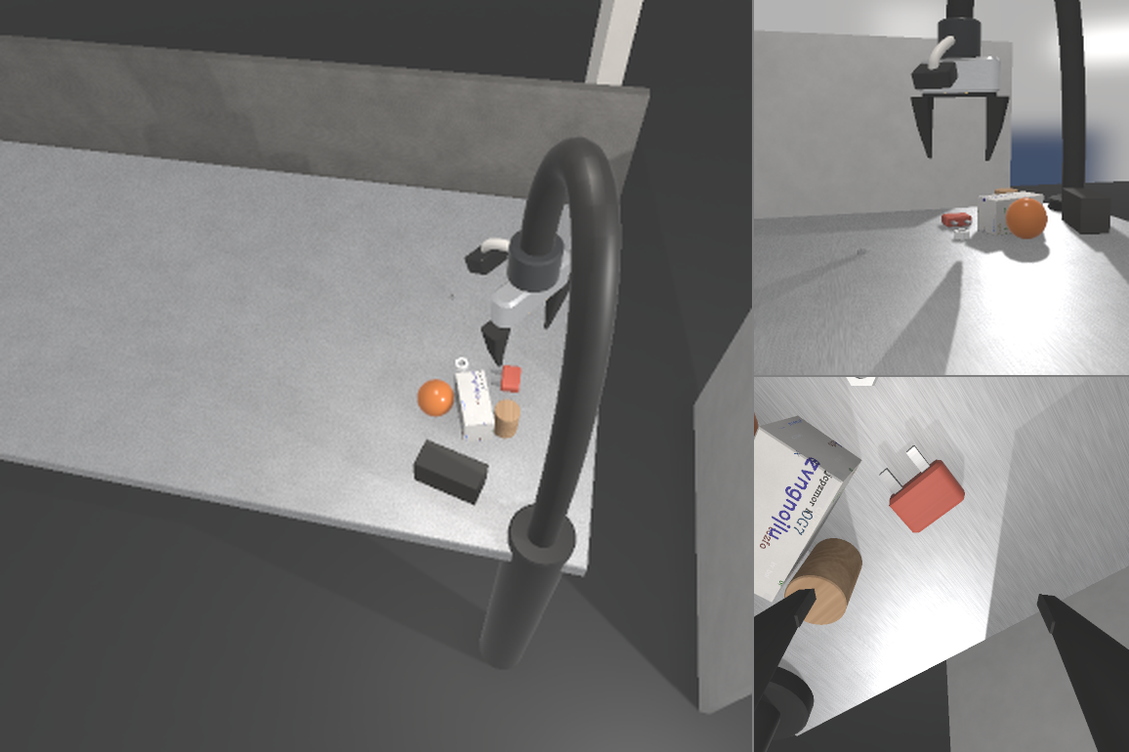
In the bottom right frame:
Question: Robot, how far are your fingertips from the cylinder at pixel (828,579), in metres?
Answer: Close to 0.082m.

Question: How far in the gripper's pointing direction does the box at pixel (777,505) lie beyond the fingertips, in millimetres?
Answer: Something like 50mm.

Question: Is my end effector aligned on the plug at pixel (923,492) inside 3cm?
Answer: Yes.

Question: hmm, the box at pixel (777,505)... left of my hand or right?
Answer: The answer is left.

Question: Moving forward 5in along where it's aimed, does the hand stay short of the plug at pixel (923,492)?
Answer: No.

